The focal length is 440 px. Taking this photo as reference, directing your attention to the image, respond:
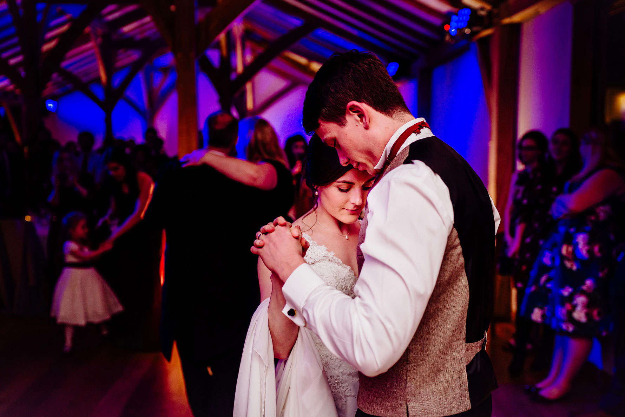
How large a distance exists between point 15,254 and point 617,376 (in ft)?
16.9

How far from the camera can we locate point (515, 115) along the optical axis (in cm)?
480

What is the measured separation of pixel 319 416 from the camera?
1.18 m

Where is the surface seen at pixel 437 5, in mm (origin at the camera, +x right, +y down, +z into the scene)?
(1473, -2389, 5195)

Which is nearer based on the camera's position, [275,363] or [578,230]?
[275,363]

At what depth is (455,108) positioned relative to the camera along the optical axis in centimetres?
465

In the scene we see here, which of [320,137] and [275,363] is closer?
[320,137]

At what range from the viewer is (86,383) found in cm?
291

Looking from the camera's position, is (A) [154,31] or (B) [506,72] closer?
(B) [506,72]

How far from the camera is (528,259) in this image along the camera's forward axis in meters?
3.10

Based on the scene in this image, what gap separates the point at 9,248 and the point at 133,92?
10259mm

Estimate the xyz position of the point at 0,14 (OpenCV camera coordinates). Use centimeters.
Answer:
(-523, -325, 739)

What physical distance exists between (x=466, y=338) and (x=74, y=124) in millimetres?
14360

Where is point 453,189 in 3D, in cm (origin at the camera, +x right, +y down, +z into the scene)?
(25, -3, 79)

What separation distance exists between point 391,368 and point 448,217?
328mm

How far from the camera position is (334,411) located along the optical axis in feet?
4.00

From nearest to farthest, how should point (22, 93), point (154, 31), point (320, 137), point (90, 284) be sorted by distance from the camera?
point (320, 137), point (90, 284), point (22, 93), point (154, 31)

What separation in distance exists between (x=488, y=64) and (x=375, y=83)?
447cm

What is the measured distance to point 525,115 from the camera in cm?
470

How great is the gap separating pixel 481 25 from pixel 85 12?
456cm

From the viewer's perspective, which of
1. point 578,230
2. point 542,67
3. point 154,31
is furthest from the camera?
point 154,31

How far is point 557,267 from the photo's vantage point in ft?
8.68

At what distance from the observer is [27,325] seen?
13.5 ft
